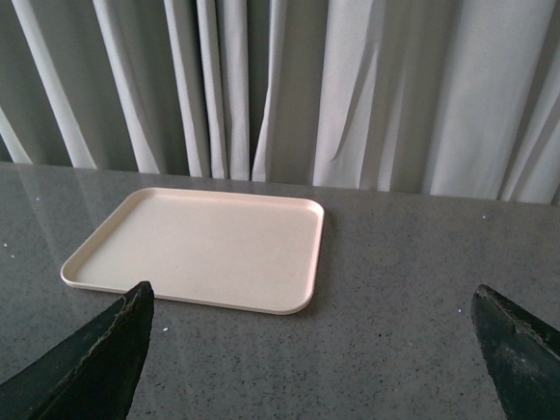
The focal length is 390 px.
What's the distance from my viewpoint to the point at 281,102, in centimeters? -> 58.3
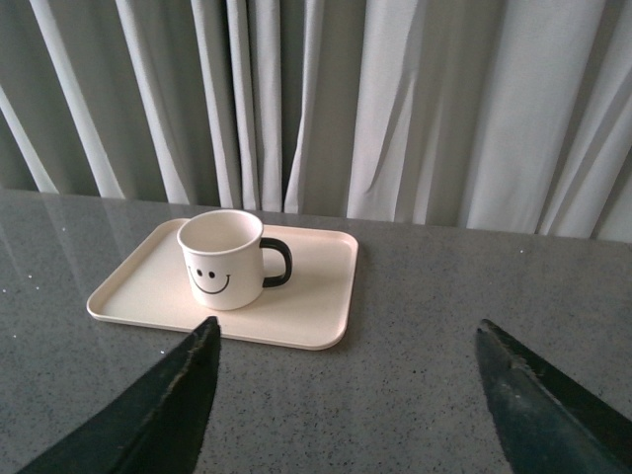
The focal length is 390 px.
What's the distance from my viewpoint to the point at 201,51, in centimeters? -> 53.0
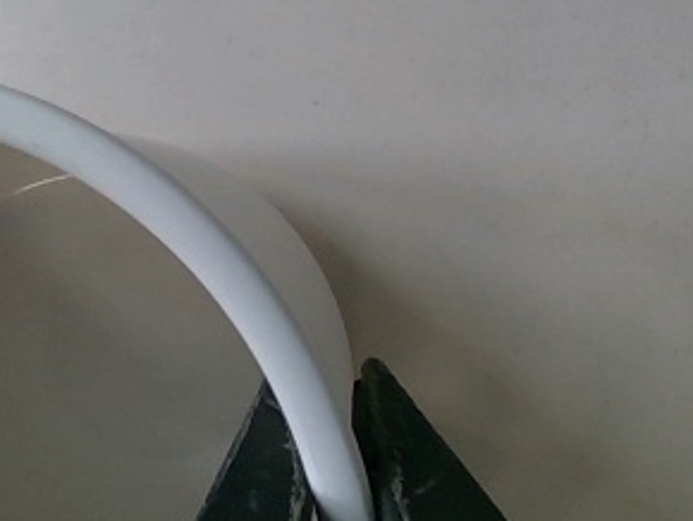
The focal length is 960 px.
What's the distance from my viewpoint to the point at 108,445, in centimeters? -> 16.7
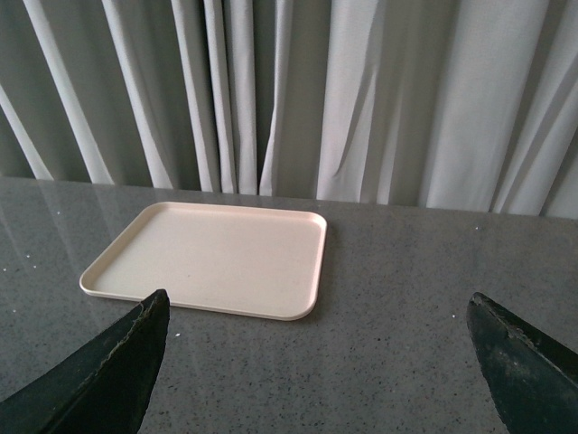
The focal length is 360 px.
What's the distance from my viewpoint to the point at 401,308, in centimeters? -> 42.3
